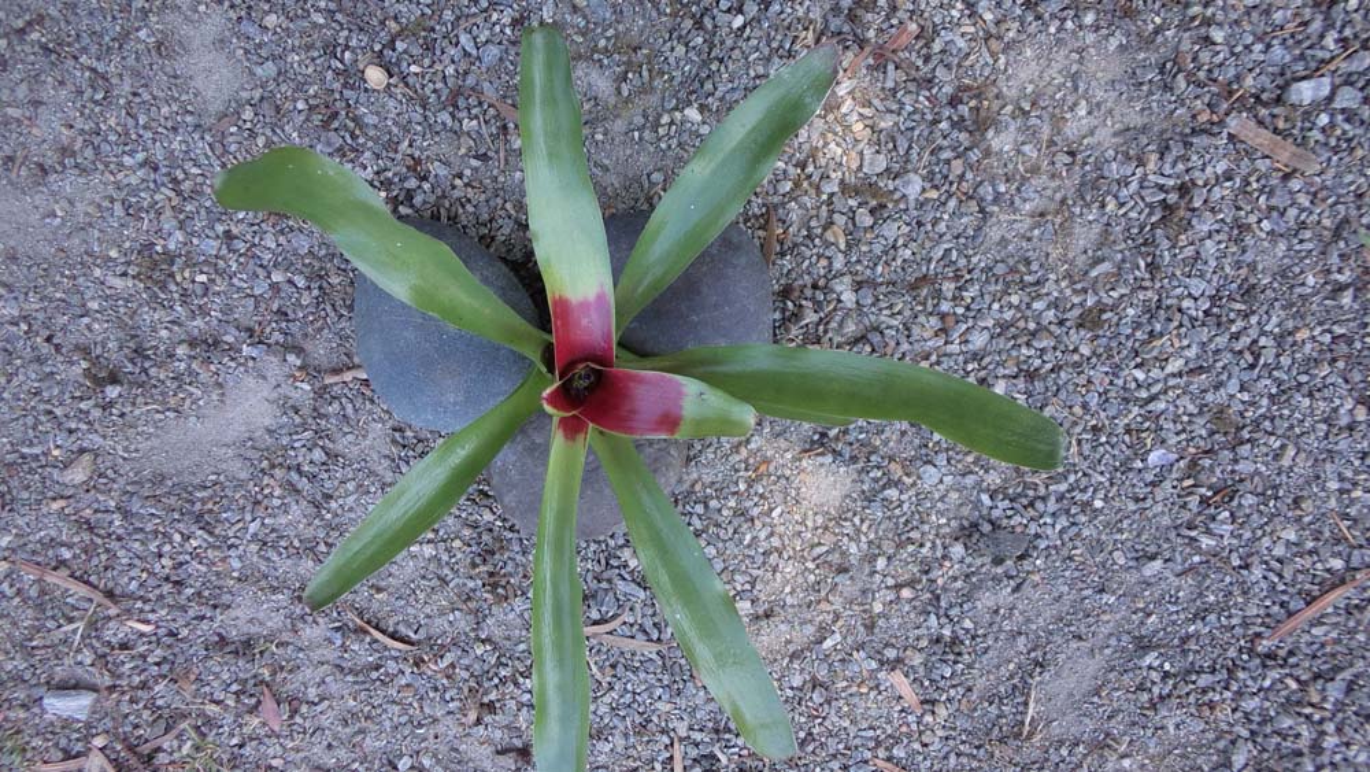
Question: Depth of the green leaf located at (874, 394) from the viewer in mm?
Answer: 610 millimeters

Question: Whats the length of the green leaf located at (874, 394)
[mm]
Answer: 260 millimeters

